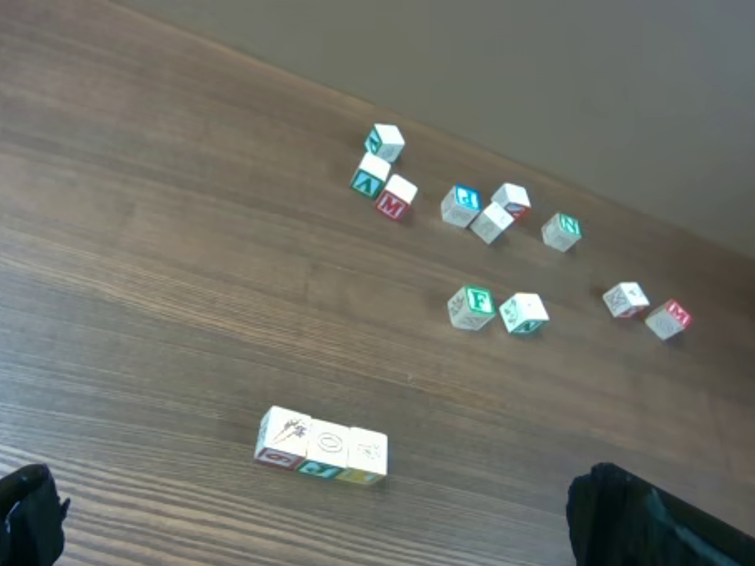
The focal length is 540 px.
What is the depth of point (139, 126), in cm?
51.1
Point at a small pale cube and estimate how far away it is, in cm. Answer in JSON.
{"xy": [368, 448], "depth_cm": 38.3}
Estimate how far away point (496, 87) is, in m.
0.64
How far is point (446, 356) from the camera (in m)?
0.49
